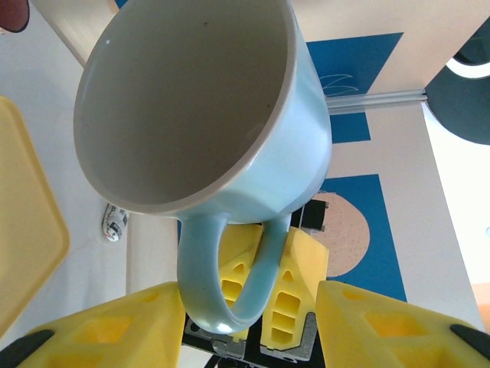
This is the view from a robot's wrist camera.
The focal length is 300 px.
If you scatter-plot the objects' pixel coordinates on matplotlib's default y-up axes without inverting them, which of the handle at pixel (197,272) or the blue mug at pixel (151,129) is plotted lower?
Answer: The blue mug.
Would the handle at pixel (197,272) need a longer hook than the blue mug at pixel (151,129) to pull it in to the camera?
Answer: No.
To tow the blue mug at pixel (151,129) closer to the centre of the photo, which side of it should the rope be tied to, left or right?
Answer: Right.
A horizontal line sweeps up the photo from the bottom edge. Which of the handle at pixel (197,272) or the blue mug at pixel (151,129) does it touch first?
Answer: The handle.
